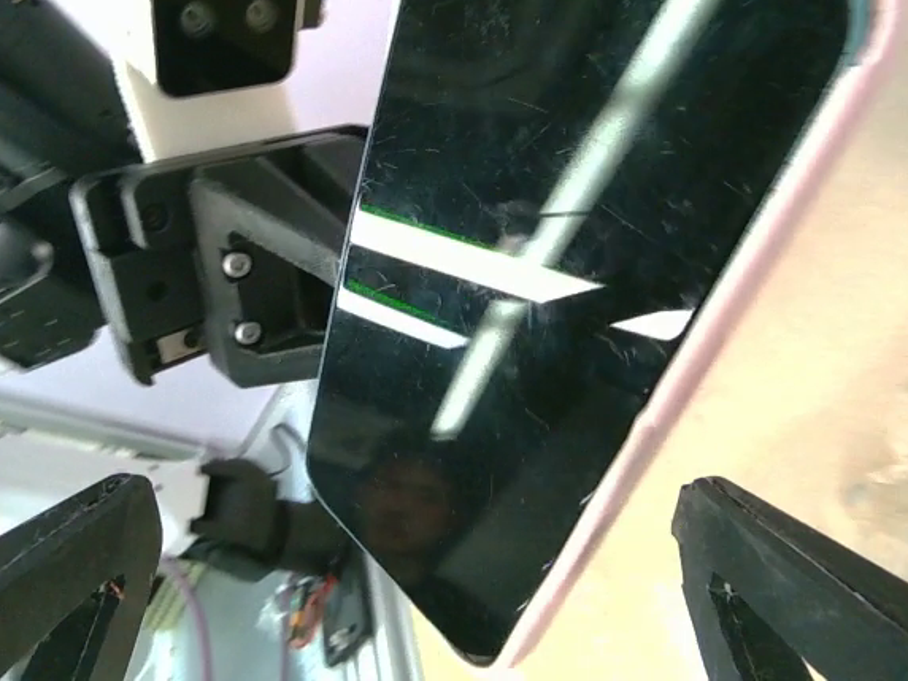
Input: Relative to the phone, is the camera's pointing error a rightward one? Format: JSON
Output: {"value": "no"}
Input: If the photo were flipped horizontally, which side would the pink case located at (764,243) be on, left or right? Format: JSON
Output: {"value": "left"}
